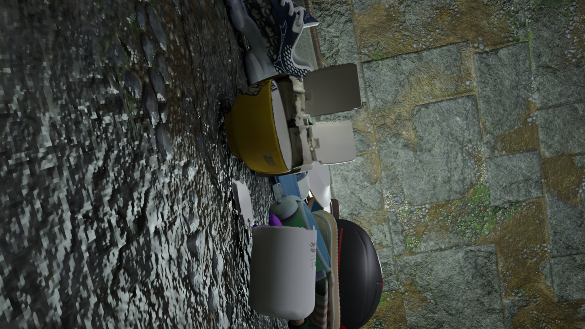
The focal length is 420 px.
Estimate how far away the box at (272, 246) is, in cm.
49.1
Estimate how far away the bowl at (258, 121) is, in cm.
52.7
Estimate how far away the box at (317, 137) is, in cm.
61.3
